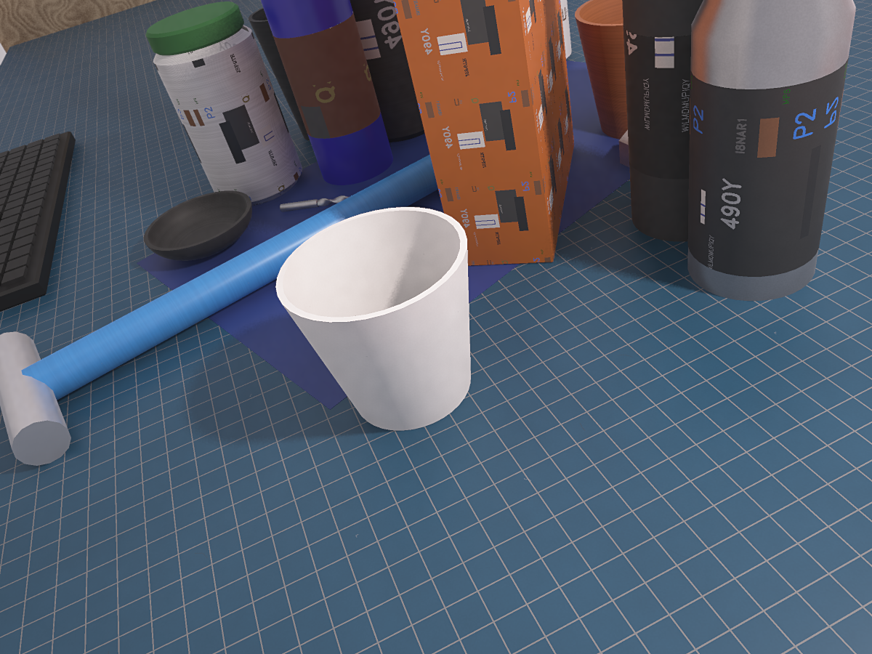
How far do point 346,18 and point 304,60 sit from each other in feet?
0.136

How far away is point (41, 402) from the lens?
36.3 cm

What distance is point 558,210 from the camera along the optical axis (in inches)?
16.72

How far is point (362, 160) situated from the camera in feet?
1.743

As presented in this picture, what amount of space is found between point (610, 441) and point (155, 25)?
43.3 centimetres

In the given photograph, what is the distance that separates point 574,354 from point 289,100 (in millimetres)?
397

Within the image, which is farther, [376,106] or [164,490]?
[376,106]

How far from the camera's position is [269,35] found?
0.563 metres

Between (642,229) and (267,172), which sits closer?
(642,229)

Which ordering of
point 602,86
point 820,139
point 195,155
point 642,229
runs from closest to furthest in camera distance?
point 820,139 → point 642,229 → point 602,86 → point 195,155

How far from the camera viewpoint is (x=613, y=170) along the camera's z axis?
0.470 m

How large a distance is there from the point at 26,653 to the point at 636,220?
36.8 cm

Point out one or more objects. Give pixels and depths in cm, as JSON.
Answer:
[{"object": "bowl", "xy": [200, 226], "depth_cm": 53.1}, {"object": "hammer", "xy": [162, 321], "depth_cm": 41.1}]

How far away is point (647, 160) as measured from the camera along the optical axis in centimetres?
37.1

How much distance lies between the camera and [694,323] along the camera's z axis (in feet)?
1.107

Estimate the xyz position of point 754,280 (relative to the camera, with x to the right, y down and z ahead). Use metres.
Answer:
(0.155, -0.022, 0.333)

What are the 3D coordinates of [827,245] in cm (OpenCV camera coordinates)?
(20.6, -4.3, 36.1)

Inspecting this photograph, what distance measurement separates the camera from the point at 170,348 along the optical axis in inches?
16.53
